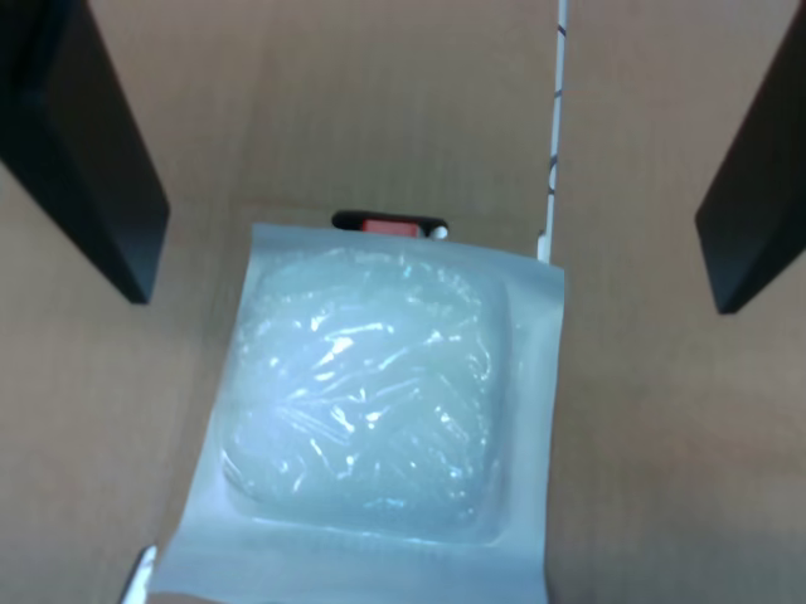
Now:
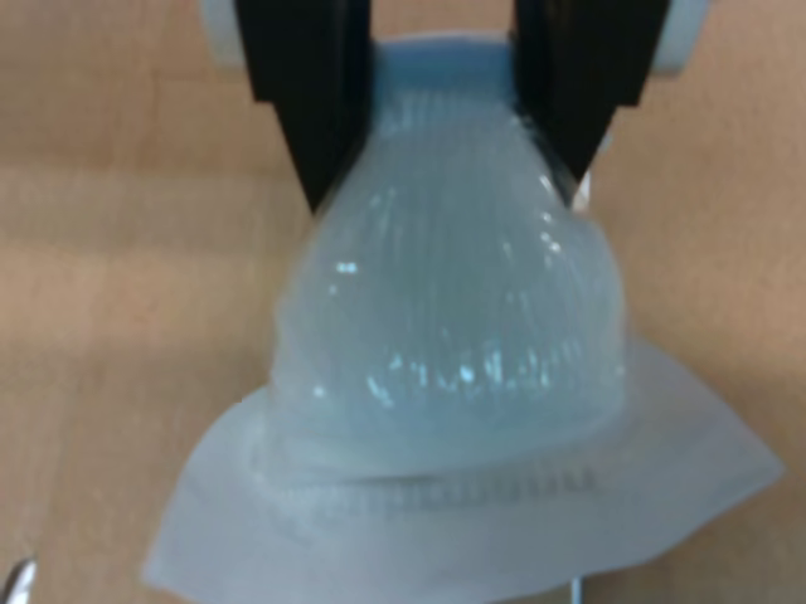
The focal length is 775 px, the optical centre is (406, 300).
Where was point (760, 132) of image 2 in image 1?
[676, 235]
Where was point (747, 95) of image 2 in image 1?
[668, 205]
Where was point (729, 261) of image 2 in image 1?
[648, 334]
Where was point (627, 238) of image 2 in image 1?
[574, 317]
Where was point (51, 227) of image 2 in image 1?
[159, 311]
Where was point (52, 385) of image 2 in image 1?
[165, 426]
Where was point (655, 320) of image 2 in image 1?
[591, 378]
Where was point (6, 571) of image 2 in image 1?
[135, 554]
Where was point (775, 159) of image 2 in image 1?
[686, 255]
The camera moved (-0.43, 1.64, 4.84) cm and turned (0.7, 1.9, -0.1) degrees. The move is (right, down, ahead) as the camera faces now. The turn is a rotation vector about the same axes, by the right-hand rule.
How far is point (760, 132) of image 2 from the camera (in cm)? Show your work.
In image 1: (676, 235)
Lens distortion: small
Corrected for the turn = (676, 235) rotated by (-0.7, -1.9, 0.1) degrees = (647, 246)
Parallax in y = 246 - 132 = 114 px
Pixels from centre = 246 - 300 = -54 px
Depth = (focal length * move down - pixels from centre * move ahead) / parallax = (775 * 1.64 - (-54) * 4.84) / 114 = (1271 - (-261.36)) / 114 = 1532.36 / 114 = 13.4 cm
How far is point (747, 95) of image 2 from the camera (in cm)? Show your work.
In image 1: (668, 205)
Lens distortion: small
Corrected for the turn = (668, 205) rotated by (-0.7, -1.9, 0.1) degrees = (639, 216)
Parallax in y = 216 - 95 = 121 px
Pixels from centre = 216 - 300 = -84 px
Depth = (focal length * move down - pixels from centre * move ahead) / parallax = (775 * 1.64 - (-84) * 4.84) / 121 = (1271 - (-406.56)) / 121 = 1677.56 / 121 = 13.9 cm
